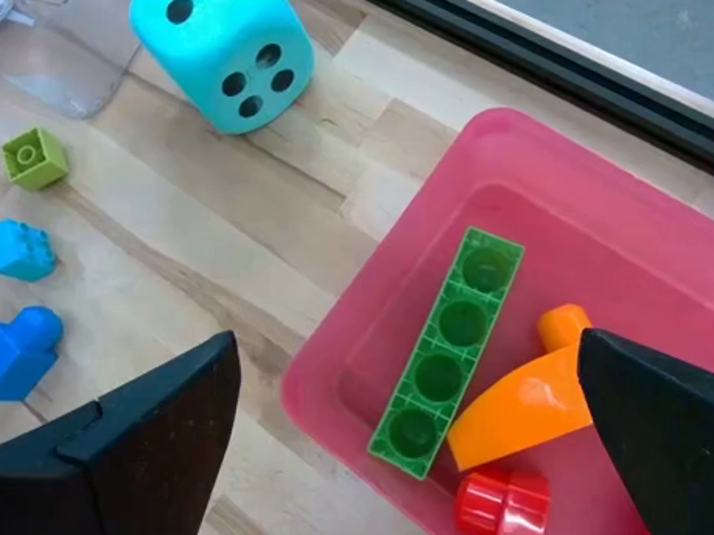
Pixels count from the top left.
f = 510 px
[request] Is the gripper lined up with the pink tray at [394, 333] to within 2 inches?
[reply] nope
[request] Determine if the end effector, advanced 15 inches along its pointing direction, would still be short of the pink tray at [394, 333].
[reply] nope
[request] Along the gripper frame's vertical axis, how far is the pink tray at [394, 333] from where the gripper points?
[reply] down: 3.3 inches
